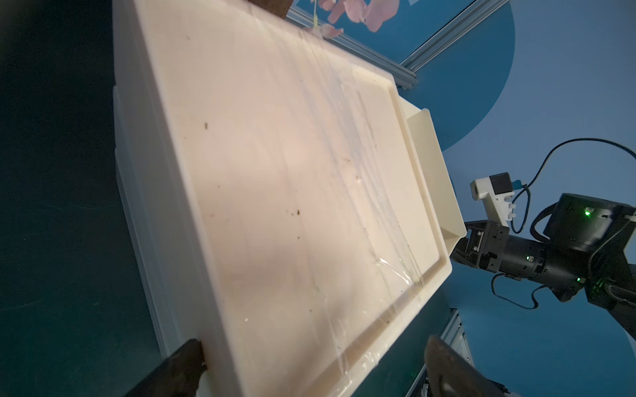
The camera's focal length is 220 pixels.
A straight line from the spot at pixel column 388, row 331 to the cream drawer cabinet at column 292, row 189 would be 9.0 cm long.
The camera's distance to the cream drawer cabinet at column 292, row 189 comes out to 10.3 cm.
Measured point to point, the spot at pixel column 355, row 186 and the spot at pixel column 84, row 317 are 26.4 cm apart.
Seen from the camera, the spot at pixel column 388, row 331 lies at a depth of 12.3 cm.
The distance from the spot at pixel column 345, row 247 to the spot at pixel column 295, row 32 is 11.6 cm.
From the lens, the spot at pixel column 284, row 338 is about 8.5 cm away.
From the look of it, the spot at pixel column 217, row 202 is 8.1 cm from the camera.
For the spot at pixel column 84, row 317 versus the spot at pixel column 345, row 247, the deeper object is the spot at pixel column 84, row 317.
